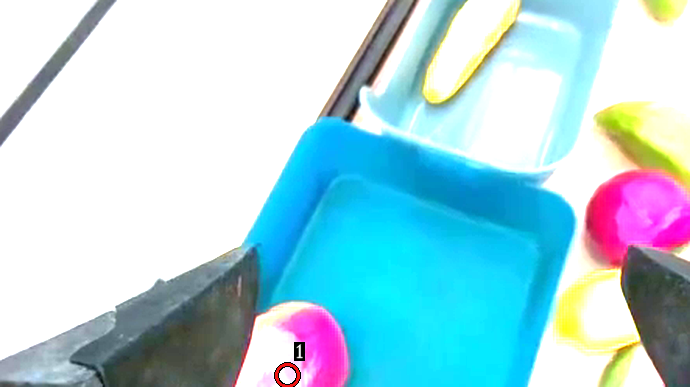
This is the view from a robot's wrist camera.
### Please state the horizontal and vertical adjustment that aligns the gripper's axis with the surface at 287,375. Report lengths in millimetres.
69 millimeters to the left, then 133 millimeters down.

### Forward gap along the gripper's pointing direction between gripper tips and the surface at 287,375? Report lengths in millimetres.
121 millimeters.

